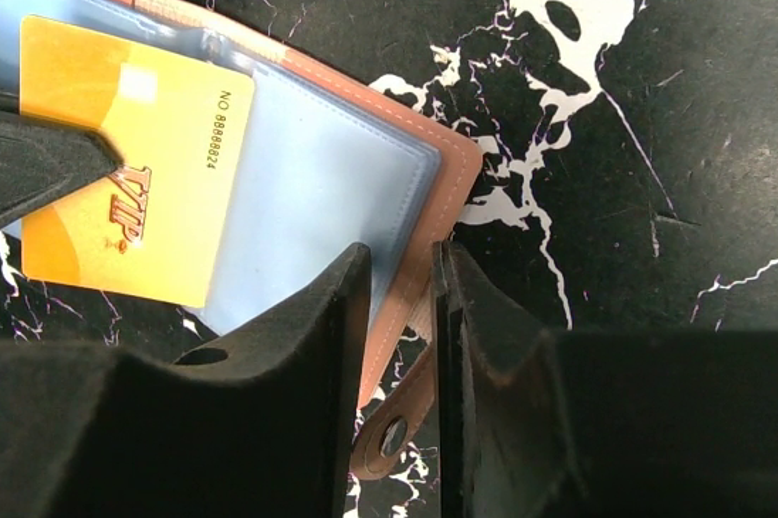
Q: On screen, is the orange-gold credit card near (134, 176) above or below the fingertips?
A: above
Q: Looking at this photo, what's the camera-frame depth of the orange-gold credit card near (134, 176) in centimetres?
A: 15.5 cm
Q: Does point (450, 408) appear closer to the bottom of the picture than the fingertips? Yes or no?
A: yes
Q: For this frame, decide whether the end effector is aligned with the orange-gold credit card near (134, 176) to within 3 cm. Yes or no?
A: no
